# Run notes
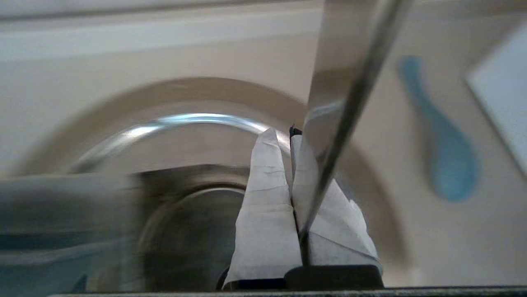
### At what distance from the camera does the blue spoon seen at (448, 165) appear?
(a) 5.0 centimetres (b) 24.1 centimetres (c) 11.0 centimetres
b

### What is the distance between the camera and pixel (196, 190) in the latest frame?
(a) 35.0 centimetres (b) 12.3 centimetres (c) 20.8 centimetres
c

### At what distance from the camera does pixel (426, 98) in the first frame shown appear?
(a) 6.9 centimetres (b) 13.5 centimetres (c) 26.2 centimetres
c

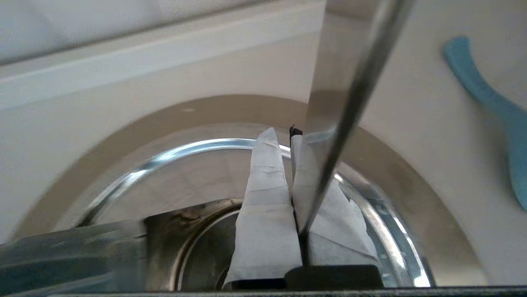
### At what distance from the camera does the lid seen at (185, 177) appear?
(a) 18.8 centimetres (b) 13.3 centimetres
a

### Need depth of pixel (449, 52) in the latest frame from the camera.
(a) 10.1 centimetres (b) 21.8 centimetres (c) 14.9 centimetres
b

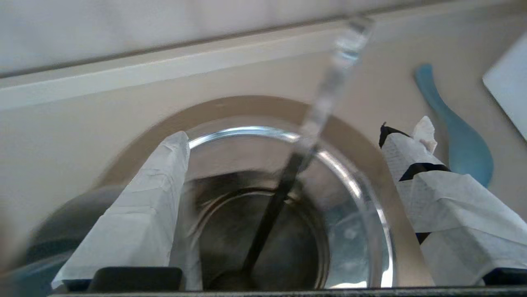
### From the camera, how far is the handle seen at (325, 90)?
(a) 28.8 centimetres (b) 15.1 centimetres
a

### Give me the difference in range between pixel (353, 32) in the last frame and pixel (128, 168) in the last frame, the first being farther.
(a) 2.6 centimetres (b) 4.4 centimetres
b

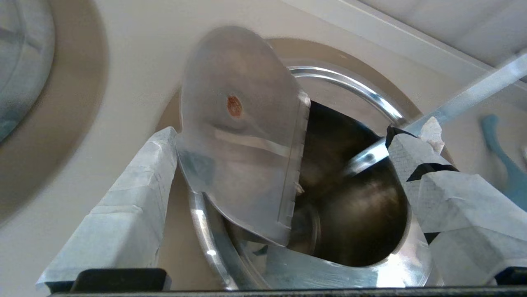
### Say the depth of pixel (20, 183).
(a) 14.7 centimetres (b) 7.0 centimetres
a

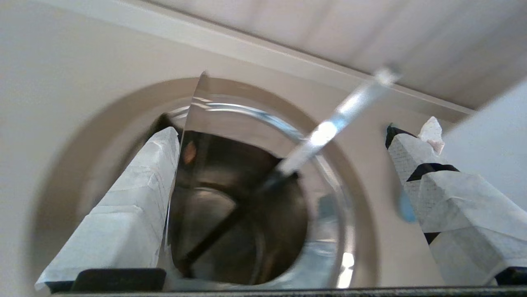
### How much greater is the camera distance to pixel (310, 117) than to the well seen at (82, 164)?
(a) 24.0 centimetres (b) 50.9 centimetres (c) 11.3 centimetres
c

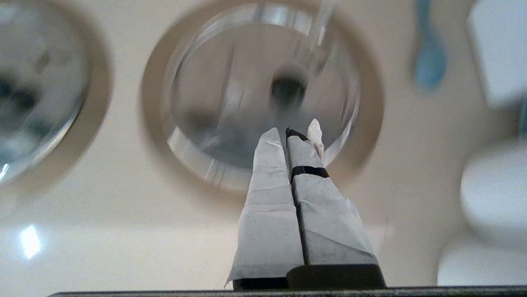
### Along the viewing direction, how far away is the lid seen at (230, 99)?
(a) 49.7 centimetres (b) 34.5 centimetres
b

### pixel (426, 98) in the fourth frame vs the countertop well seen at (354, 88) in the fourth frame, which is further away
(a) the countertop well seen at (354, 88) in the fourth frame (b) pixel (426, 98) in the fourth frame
b

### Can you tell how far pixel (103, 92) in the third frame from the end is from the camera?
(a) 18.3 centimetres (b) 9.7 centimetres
a

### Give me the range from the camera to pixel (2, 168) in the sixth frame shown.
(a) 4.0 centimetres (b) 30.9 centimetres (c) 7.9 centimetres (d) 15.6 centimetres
b

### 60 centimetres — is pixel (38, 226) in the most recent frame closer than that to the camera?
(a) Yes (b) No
a

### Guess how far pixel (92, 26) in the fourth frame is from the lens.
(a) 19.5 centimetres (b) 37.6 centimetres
a

